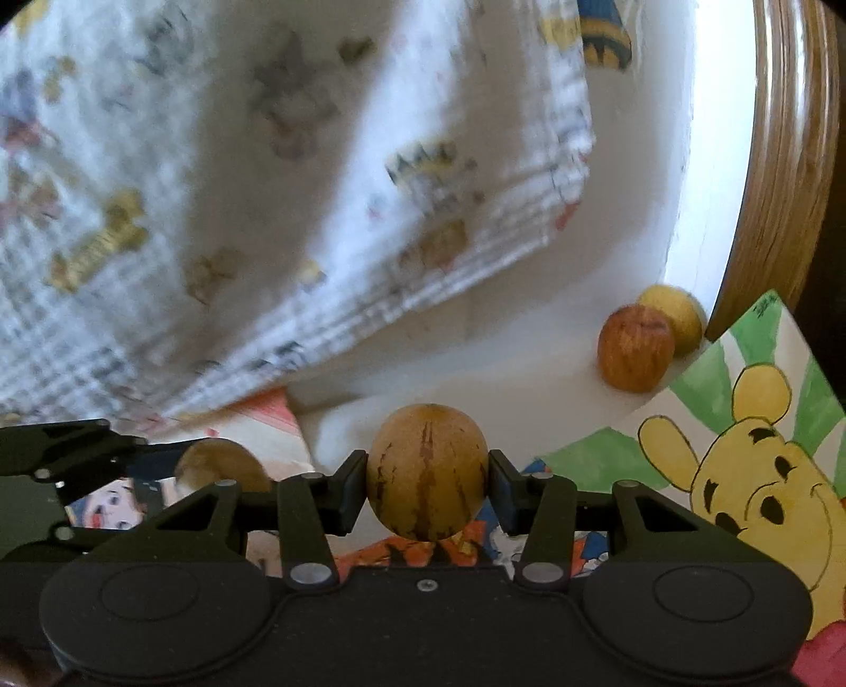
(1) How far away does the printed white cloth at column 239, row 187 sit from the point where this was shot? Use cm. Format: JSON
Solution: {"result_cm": 16.0}
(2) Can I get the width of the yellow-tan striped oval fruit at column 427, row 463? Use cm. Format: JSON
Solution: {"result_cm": 3.9}
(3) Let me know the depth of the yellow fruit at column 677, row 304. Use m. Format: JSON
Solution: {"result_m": 0.290}
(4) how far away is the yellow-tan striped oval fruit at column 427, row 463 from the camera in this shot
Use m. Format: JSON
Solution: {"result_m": 0.118}
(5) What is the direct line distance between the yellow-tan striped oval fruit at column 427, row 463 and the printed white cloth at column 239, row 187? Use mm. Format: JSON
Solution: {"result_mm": 151}
